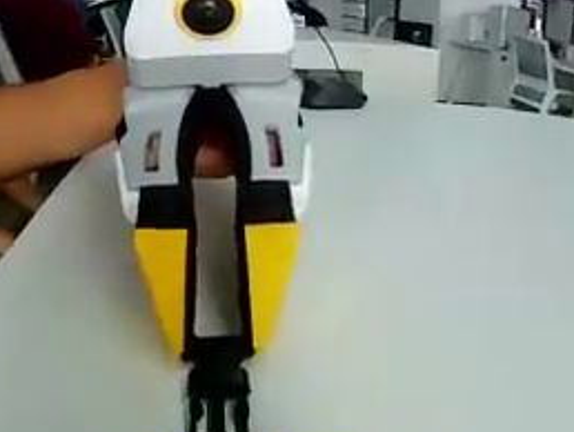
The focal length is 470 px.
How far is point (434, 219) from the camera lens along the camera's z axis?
0.973 feet

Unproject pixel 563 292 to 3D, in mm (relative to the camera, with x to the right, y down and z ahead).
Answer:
(150, 38, 219)

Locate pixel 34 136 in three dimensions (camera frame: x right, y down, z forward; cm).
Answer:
(-19.7, -6.6, 33.1)

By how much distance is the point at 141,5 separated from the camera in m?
0.182

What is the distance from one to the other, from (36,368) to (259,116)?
14.6 cm

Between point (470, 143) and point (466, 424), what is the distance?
0.392 m

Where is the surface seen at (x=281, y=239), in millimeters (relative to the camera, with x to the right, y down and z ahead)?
(-2, 9, 181)

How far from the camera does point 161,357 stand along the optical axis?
17.1cm

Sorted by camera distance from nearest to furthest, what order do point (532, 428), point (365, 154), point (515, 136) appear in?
point (532, 428) < point (365, 154) < point (515, 136)

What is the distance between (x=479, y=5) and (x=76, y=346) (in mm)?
5043

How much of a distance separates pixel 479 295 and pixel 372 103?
1.577 ft

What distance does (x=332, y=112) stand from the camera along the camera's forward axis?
0.586 metres

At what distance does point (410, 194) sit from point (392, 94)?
1.881 m

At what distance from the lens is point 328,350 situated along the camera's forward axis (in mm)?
179

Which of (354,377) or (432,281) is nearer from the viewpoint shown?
(354,377)

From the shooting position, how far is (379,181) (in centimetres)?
35.5

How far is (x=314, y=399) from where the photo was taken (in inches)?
6.08

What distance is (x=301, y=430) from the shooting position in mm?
142

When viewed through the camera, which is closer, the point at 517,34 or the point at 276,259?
the point at 276,259

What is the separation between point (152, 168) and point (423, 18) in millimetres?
5105

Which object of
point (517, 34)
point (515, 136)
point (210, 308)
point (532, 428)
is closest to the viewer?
point (532, 428)

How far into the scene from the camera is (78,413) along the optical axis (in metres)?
0.140
